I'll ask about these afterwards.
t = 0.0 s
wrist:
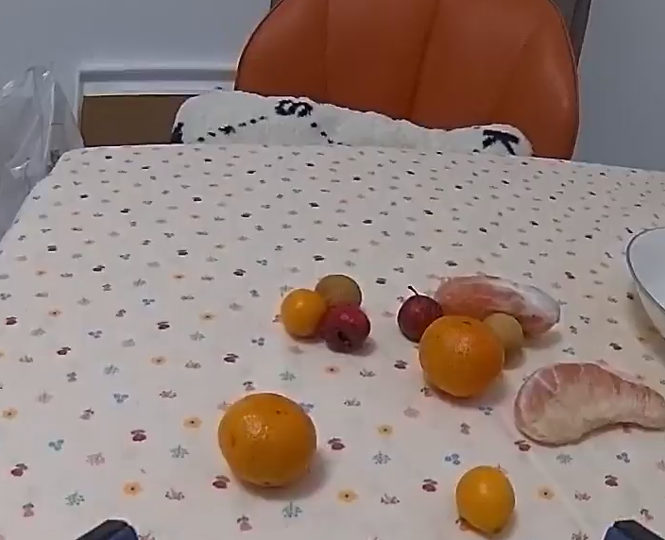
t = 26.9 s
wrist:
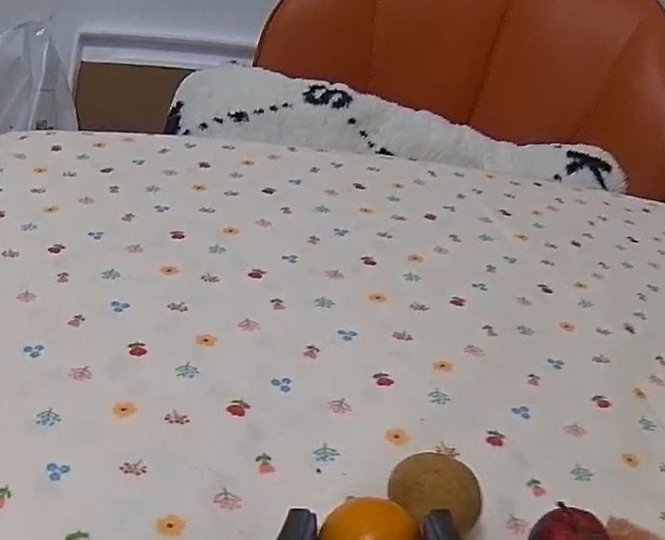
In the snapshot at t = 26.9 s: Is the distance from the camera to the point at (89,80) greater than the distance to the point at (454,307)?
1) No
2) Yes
2
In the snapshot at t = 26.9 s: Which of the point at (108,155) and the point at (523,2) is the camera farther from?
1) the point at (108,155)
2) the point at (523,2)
2
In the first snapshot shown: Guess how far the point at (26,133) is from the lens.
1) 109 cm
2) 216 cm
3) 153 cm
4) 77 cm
3
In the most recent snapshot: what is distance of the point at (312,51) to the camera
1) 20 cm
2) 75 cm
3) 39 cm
2
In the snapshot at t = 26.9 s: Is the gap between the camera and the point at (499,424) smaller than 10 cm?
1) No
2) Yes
1
